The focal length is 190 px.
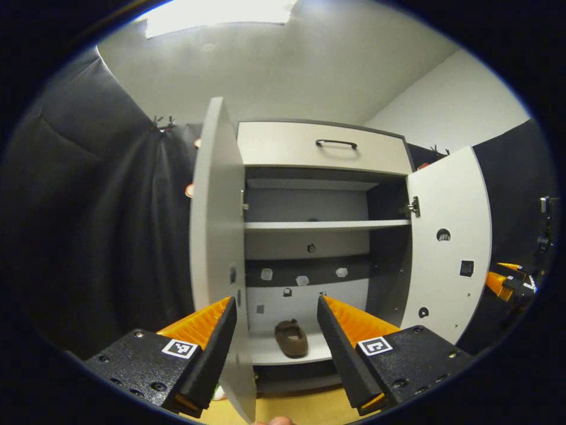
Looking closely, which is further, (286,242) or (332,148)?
(286,242)

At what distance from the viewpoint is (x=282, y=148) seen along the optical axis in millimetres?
422

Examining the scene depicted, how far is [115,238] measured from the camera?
1.359 ft

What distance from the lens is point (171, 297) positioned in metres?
0.591

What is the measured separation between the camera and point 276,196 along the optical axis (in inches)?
25.47

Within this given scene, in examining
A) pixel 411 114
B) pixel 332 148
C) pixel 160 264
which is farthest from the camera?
pixel 411 114

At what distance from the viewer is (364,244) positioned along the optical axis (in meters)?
0.693

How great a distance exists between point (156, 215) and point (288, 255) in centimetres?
55.3

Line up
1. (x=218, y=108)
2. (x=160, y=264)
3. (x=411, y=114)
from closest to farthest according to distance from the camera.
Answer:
(x=218, y=108) → (x=160, y=264) → (x=411, y=114)

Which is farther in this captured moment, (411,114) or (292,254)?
(411,114)

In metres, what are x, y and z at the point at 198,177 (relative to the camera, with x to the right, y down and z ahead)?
(-0.079, -0.038, 0.162)

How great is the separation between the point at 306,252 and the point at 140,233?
627 mm

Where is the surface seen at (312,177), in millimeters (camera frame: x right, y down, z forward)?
(79, -107, 496)

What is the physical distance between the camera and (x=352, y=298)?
670mm

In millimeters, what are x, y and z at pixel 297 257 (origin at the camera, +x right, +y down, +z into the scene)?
(53, 184, 658)

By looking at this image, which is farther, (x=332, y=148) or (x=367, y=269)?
(x=367, y=269)

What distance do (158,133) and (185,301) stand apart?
918 mm

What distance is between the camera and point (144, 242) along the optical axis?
554mm

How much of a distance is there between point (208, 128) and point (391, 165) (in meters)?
0.474

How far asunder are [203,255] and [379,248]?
2.220 ft

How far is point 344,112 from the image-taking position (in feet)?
6.876

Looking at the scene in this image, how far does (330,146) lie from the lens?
0.434m

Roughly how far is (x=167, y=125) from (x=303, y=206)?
854mm
